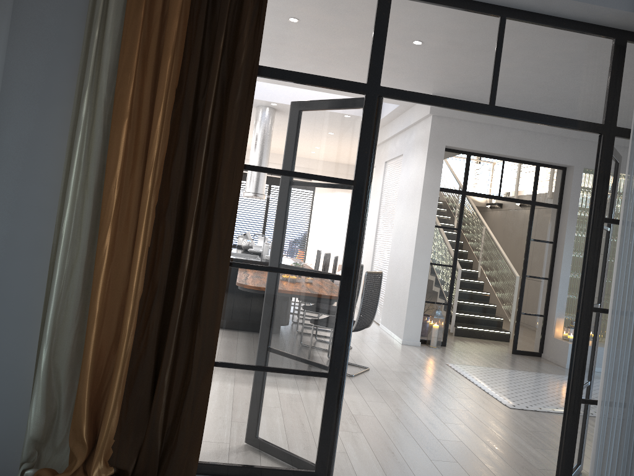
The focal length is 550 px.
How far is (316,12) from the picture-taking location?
9.58 ft

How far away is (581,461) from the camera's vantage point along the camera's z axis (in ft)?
10.2

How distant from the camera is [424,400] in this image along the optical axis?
188 inches

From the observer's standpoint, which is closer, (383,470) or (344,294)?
(344,294)

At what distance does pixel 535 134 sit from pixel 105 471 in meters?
6.83

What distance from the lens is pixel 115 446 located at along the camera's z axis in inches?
96.5

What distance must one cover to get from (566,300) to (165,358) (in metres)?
6.60

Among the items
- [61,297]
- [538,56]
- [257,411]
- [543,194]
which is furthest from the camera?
[543,194]

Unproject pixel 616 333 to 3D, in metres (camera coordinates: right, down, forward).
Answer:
(1.55, 0.57, 2.85)

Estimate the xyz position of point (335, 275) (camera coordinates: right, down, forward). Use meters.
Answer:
(0.10, 0.28, 2.93)

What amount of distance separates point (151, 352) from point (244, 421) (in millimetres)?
707

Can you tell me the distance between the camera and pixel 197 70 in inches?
99.5

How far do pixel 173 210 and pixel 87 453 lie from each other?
1122 mm

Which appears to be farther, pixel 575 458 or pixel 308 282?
pixel 575 458

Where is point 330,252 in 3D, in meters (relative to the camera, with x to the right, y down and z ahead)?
(0.07, 0.15, 2.93)

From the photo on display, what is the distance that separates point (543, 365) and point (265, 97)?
5906 mm

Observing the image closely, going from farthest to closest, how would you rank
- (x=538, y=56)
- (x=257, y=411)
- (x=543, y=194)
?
(x=543, y=194) → (x=538, y=56) → (x=257, y=411)

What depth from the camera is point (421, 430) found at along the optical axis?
3987mm

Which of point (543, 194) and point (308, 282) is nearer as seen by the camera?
point (308, 282)

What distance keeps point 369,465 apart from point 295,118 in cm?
206

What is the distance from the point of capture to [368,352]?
6473mm

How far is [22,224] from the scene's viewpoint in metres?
2.53

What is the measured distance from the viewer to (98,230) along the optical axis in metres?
2.54
